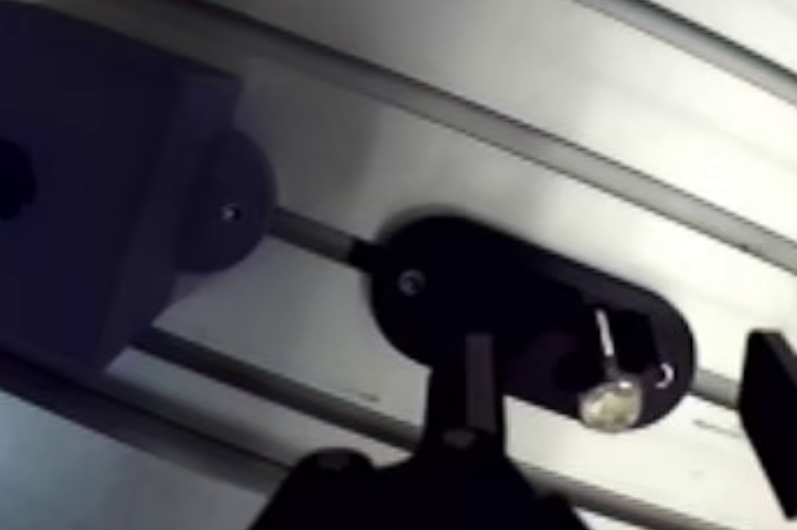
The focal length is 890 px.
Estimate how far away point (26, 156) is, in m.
0.186
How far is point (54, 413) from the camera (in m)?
0.260
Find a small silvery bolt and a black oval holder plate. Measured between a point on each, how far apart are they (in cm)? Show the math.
Small silvery bolt: at (612, 399), depth ≈ 22.7 cm
Black oval holder plate: at (466, 281), depth ≈ 25.8 cm
Difference across the image ≈ 4.9 cm
Depth difference = 25.8 - 22.7 = 3.1 cm
Straight-line distance = sqrt(difference across the image^2 + depth difference^2) = sqrt(4.9^2 + 3.1^2) = 5.8 cm
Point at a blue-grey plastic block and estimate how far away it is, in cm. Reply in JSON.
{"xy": [72, 186], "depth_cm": 18.8}
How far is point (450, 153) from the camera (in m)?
0.262
